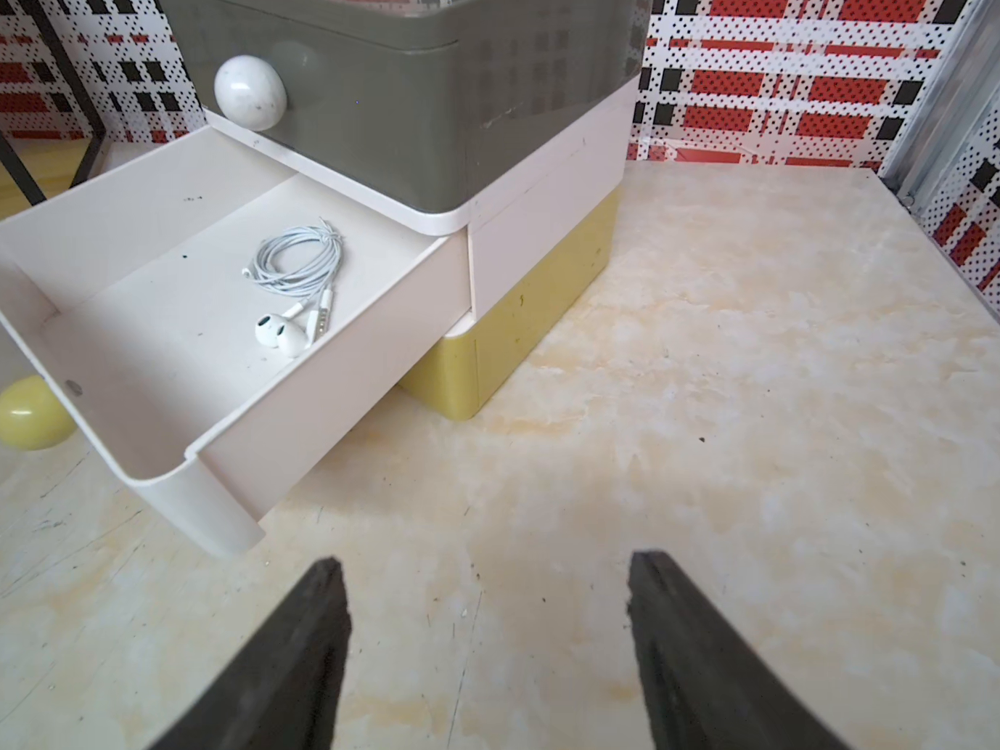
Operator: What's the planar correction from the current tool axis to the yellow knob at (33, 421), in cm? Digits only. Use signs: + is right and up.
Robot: [-18.4, -3.6]
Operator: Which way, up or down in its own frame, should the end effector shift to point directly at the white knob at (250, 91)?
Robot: up
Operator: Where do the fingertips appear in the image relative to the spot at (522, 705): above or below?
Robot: Above
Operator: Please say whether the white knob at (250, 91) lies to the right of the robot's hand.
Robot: No
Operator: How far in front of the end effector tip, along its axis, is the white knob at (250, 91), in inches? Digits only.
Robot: 6.6
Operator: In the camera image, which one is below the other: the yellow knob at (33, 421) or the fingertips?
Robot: The fingertips
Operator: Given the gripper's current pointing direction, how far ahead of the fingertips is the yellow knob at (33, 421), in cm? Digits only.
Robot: 9.5
